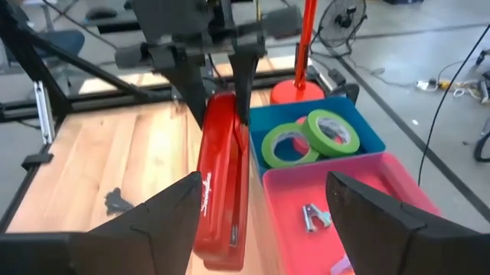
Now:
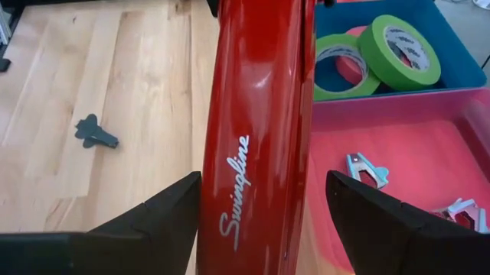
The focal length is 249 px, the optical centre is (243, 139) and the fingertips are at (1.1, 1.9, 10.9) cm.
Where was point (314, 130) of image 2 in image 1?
[278, 189]
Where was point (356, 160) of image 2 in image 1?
[309, 209]
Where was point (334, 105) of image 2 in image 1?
[287, 169]
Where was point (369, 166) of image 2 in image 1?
[318, 213]
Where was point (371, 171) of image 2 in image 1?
[320, 216]
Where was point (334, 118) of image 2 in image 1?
[290, 179]
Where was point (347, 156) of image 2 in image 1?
[303, 207]
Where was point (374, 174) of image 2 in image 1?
[322, 218]
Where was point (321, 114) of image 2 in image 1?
[282, 177]
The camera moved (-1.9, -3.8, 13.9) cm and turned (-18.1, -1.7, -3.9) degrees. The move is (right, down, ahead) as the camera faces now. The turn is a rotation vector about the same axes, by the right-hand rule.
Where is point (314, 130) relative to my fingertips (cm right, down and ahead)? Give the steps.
In image 1: (278, 189)
Lens distortion: small
With the camera's turn undone = (278, 189) rotated by (18.1, 1.7, 3.9) degrees = (284, 112)
Shift in x = 284 - 314 = -30 px
Pixels from centre = 284 - 243 = 41 px
Depth = (focal length · move right - pixels from centre · move ahead) / shift = (249 · (-1.9) - 41 · 13.9) / (-30) = (-473.1 - 569.9) / (-30) = -1043 / (-30) = 34.8 cm
Right of the camera = (x - centre x) · depth / focal length = (314 - 243) · 34.8 / 249 = 9.9 cm
Down from the camera = (y - centre y) · depth / focal length = (130 - 139) · 34.8 / 249 = -1.3 cm
From the fingertips = (right, down, depth) - fingertips = (9.9, -1.3, 34.8) - (1.1, 1.9, 10.9) = (8.8, -3.2, 23.9) cm
Between the fingers? no
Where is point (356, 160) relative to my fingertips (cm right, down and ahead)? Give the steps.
In image 1: (309, 209)
Lens distortion: small
With the camera's turn undone = (309, 209) rotated by (18.1, 1.7, 3.9) degrees = (312, 133)
Shift in x = 312 - 356 = -44 px
Pixels from centre = 312 - 243 = 69 px
Depth = (focal length · move right - pixels from centre · move ahead) / shift = (249 · (-1.9) - 69 · 13.9) / (-44) = (-473.1 - 959.1) / (-44) = -1432.2 / (-44) = 32.6 cm
Right of the camera ≈ 14.9 cm
Down from the camera ≈ 2.8 cm
From the fingertips = (right, down, depth) - fingertips = (14.9, 2.8, 32.6) - (1.1, 1.9, 10.9) = (13.8, 0.9, 21.7) cm
Between the fingers? no
